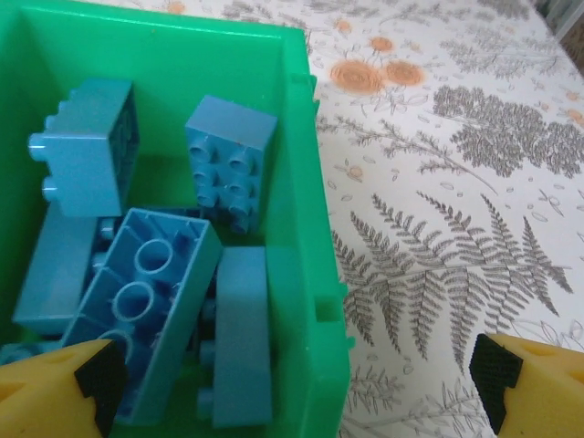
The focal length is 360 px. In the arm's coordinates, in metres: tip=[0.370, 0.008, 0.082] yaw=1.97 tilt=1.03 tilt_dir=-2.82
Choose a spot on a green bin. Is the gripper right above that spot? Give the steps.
Green bin: pixel (57, 43)
Spot straight below the gripper: (299, 354)
Offset right in the picture ≈ -0.096 m
Offset up in the picture ≈ 0.117 m
Picture right, in the arm's axes = (cos(yaw), sin(yaw)) = (cos(1.97), sin(1.97)) = (-0.389, 0.921)
Picture up, in the arm's axes = (-sin(yaw), cos(yaw)) = (-0.921, -0.389)
Move = offset right × picture right + offset up × picture up = -0.096 × (-0.389, 0.921) + 0.117 × (-0.921, -0.389) = (-0.070, -0.134) m
New position = tip + move = (0.370, 0.008) + (-0.070, -0.134) = (0.300, -0.126) m
Length of the move = √((-0.070)² + (-0.134)²) = 0.151 m
Lined up (within 0.02 m)? 0.151 ≥ 0.02, so no
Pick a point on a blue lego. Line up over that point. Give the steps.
Blue lego: pixel (88, 143)
Spot straight below the gripper: (299, 354)
Offset right in the picture ≈ -0.070 m
Offset up in the picture ≈ 0.064 m
Picture right, in the arm's axes = (cos(yaw), sin(yaw)) = (cos(1.97), sin(1.97)) = (-0.389, 0.921)
Picture up, in the arm's axes = (-sin(yaw), cos(yaw)) = (-0.921, -0.389)
Move = offset right × picture right + offset up × picture up = -0.070 × (-0.389, 0.921) + 0.064 × (-0.921, -0.389) = (-0.032, -0.089) m
New position = tip + move = (0.370, 0.008) + (-0.032, -0.089) = (0.338, -0.081) m
Length of the move = √((-0.032)² + (-0.089)²) = 0.095 m
Lined up before moving (within 0.02 m)? 0.095 ≥ 0.02, so no
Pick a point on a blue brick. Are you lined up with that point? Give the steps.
Blue brick: pixel (230, 134)
Spot straight below the gripper: (299, 354)
Offset right in the picture ≈ -0.024 m
Offset up in the picture ≈ 0.077 m
Picture right, in the arm's axes = (cos(yaw), sin(yaw)) = (cos(1.97), sin(1.97)) = (-0.389, 0.921)
Picture up, in the arm's axes = (-sin(yaw), cos(yaw)) = (-0.921, -0.389)
Move = offset right × picture right + offset up × picture up = -0.024 × (-0.389, 0.921) + 0.077 × (-0.921, -0.389) = (-0.062, -0.052) m
New position = tip + move = (0.370, 0.008) + (-0.062, -0.052) = (0.308, -0.044) m
Length of the move = √((-0.062)² + (-0.052)²) = 0.081 m
Lined up (within 0.02 m)? 0.081 ≥ 0.02, so no
